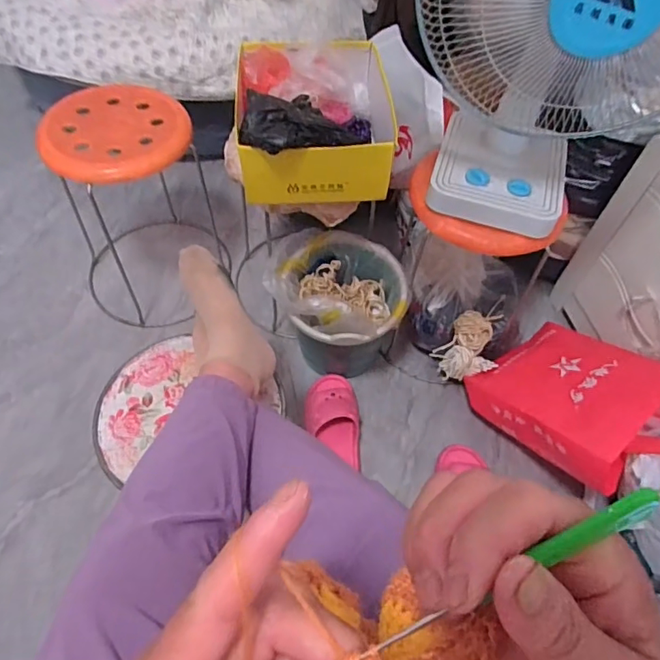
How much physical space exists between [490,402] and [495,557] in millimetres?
924

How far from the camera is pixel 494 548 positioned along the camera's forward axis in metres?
0.154

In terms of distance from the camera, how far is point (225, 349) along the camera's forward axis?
68.7 centimetres

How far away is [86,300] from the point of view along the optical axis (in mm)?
1290

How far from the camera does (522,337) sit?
51.49 inches

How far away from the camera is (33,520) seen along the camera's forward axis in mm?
966

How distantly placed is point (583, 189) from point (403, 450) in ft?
2.461

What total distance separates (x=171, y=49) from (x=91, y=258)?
588 millimetres

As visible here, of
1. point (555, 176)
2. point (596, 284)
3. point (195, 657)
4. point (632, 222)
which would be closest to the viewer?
point (195, 657)

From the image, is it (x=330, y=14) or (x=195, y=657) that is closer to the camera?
(x=195, y=657)

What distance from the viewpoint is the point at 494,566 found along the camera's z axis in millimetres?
151

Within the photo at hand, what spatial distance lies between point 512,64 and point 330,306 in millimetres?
514

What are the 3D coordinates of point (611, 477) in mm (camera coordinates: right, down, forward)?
(475, 248, 863)

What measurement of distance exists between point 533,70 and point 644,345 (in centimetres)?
59.1

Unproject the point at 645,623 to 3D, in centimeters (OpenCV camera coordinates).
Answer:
(10.1, 9.4, 16.4)

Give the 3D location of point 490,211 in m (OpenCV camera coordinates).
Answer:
(0.269, -0.198, 0.853)

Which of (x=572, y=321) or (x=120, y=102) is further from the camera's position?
(x=572, y=321)

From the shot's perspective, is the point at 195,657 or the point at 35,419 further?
the point at 35,419

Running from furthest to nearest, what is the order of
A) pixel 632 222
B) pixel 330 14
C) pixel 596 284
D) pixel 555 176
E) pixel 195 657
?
pixel 330 14 > pixel 596 284 > pixel 632 222 > pixel 555 176 > pixel 195 657

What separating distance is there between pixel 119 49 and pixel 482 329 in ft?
3.888

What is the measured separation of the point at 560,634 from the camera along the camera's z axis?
0.149 metres

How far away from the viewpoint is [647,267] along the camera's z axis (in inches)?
40.74

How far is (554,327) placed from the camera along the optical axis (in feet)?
3.729
